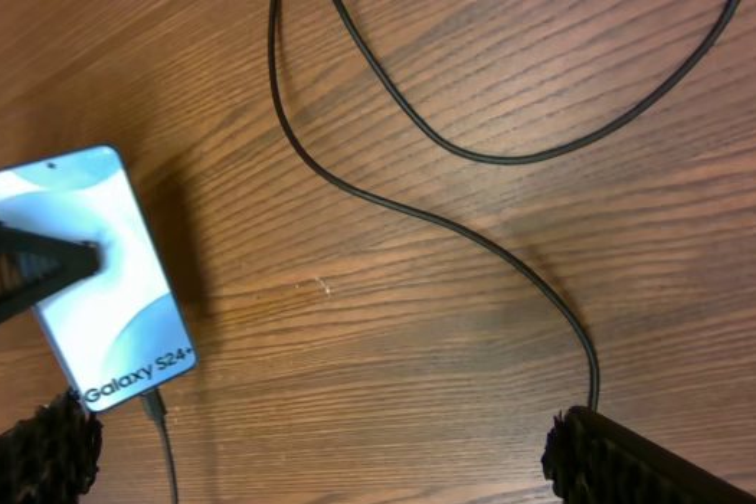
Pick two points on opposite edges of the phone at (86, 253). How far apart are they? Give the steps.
Physical size ≈ 15.3 cm
Edges: (42, 161), (151, 388)
Size in pixels = √((151 − 42)² + (388 − 161)²) = 252 px
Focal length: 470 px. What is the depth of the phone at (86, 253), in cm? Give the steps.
Distance from the camera = focal length × physical size ÷ size in pixels = 470 × 15.3 ÷ 252 = 28.5 cm
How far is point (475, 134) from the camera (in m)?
0.272
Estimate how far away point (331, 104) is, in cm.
30.2
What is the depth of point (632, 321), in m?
0.254
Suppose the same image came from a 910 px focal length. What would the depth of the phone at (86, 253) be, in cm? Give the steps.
Distance from the camera = focal length × physical size ÷ size in pixels = 910 × 15.3 ÷ 252 = 55.2 cm
